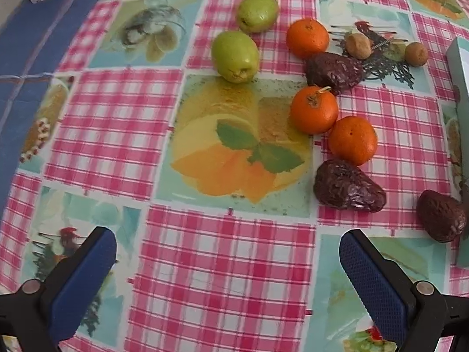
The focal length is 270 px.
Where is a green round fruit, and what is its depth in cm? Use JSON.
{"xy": [234, 52], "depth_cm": 19.7}
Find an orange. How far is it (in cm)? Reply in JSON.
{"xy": [353, 137], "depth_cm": 16.5}
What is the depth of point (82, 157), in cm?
21.5
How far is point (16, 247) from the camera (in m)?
0.188
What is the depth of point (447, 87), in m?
0.198
